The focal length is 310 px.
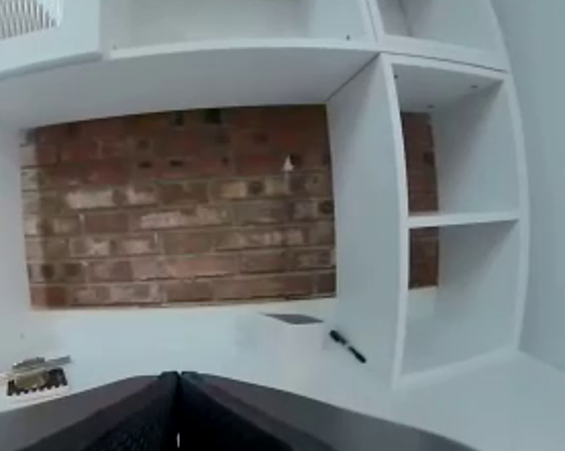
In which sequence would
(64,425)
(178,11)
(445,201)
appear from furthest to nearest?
(445,201), (178,11), (64,425)

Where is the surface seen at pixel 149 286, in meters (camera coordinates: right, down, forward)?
(-0.304, 0.147, 0.664)

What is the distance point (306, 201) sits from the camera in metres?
0.76

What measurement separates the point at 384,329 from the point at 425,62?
426mm

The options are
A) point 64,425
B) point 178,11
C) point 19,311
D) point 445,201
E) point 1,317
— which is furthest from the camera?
point 445,201

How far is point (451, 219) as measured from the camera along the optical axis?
0.49m

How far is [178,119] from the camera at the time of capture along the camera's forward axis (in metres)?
0.67

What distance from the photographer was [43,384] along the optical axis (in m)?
0.36

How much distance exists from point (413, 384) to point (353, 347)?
149mm

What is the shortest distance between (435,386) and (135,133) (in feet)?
2.53

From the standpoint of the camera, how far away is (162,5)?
0.58 meters

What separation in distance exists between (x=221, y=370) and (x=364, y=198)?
0.39m

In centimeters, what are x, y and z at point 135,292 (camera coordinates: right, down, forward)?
(-33.8, 16.3, 65.5)

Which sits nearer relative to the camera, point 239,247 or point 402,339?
point 402,339

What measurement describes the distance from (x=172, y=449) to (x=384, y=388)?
1.514 ft

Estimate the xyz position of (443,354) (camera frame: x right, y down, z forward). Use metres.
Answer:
(0.310, 0.233, 0.559)

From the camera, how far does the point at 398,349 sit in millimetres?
475

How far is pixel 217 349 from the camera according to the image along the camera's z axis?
1.941 feet

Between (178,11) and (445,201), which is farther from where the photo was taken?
(445,201)

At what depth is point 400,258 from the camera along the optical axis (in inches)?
18.42

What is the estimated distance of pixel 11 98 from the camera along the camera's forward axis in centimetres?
36.4

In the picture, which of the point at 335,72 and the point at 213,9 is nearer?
the point at 335,72

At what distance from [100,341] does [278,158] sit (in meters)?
0.59
